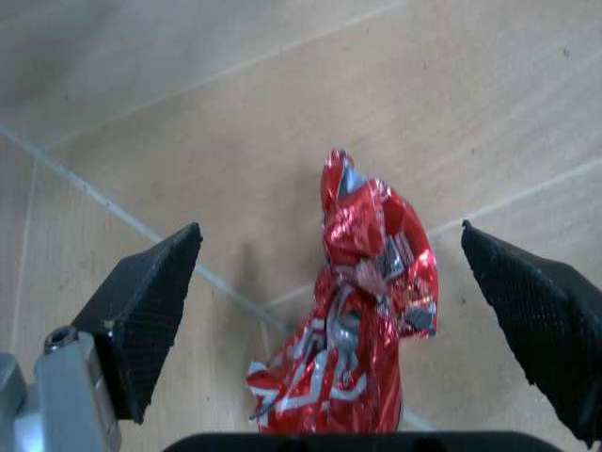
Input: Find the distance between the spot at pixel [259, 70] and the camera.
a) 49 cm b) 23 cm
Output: b
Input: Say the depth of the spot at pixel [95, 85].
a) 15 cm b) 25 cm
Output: b
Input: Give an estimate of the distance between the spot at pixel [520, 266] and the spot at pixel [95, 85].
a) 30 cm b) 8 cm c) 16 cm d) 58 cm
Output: a
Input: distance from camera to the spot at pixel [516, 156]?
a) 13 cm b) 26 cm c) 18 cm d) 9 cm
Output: c
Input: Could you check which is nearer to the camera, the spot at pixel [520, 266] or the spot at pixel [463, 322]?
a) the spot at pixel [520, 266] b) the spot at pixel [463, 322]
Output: a
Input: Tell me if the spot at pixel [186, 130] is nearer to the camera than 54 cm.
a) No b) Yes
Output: b
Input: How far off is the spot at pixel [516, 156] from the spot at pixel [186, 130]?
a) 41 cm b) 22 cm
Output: b
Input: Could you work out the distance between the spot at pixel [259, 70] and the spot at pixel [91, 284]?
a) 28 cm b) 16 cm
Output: b
